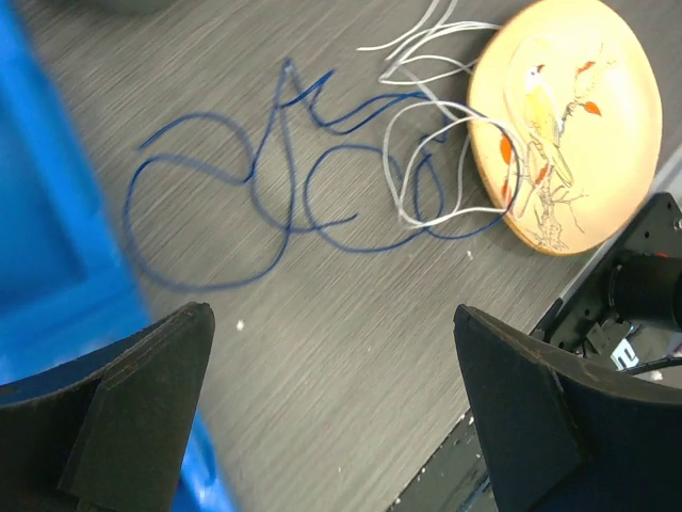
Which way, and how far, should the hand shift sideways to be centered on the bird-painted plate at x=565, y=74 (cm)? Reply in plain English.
19.0 centimeters right, approximately.
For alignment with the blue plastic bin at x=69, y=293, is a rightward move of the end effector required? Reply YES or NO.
NO
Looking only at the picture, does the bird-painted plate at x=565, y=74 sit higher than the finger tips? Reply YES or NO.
YES.
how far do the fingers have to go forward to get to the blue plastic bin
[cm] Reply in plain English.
1.7 centimeters forward.
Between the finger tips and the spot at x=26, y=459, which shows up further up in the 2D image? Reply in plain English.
The finger tips are further up in the 2D image.
